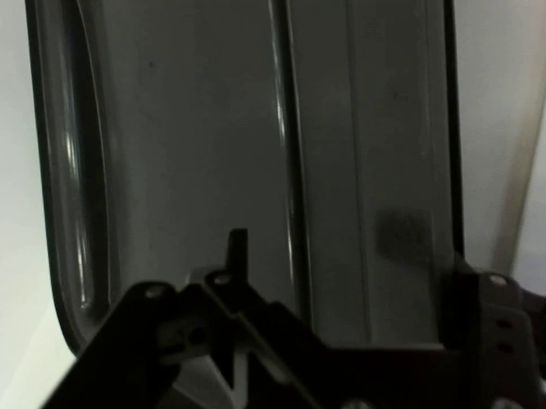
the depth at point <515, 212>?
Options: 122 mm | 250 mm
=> 250 mm
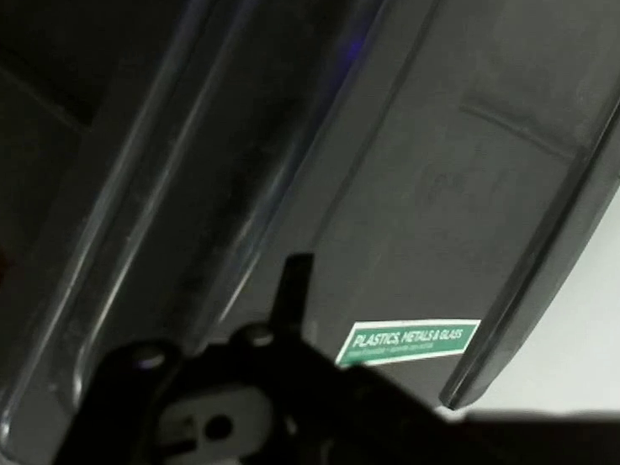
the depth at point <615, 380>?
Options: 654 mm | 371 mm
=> 654 mm
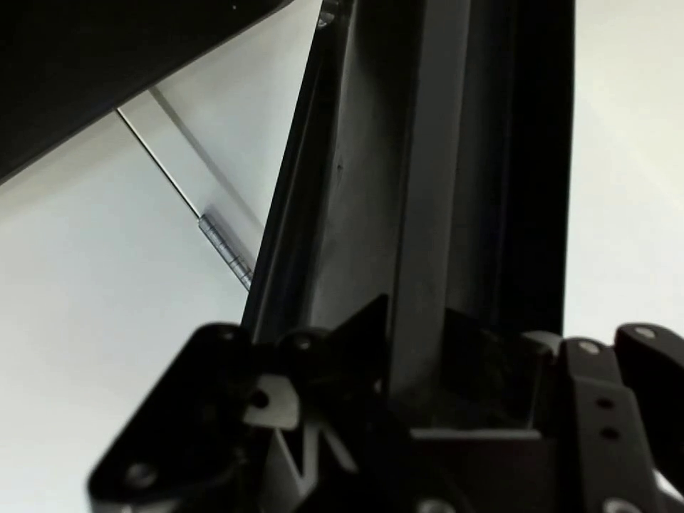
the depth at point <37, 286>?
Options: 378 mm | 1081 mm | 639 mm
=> 639 mm
